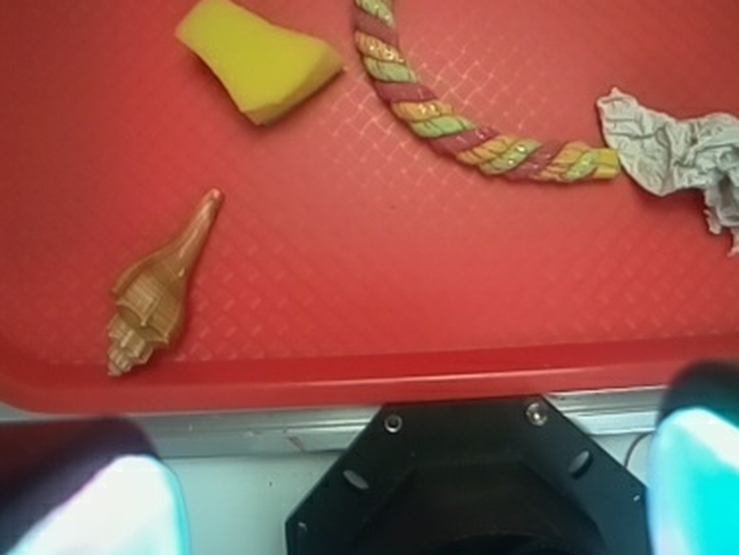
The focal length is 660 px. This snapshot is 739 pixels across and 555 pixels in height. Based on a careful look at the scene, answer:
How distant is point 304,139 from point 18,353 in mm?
156

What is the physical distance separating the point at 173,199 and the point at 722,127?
22.6cm

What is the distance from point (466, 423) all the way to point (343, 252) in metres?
0.087

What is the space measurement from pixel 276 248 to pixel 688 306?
0.181 m

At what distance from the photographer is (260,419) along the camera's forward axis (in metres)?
0.295

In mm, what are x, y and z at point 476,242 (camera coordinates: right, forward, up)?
(46, 280, 15)

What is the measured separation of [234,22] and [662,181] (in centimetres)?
18.7

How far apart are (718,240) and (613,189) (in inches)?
2.07

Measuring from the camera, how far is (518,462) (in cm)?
25.9

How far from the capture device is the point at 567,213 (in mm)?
277

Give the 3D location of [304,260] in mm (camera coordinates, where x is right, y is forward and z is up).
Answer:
(-28, 285, 7)

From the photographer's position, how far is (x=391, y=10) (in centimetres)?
27.3

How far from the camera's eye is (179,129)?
28.9cm

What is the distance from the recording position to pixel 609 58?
277mm

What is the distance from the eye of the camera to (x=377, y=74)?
0.271 meters

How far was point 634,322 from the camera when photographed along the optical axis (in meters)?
0.277

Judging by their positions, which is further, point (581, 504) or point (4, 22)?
point (4, 22)

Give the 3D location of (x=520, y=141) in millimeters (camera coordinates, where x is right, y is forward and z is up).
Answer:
(62, 266, 56)

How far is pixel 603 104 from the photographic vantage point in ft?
0.890
